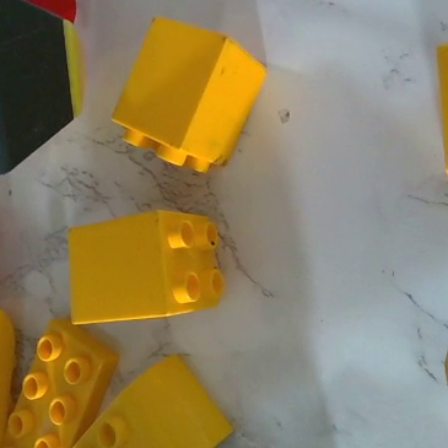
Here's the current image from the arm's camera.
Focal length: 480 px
**Is the width of the yellow lego brick @ <140, 266> over 1 centimeter?**
yes

**Say right or left: which way should the yellow lego brick @ <140, 266> move to be centred horizontally in this photo?**
right

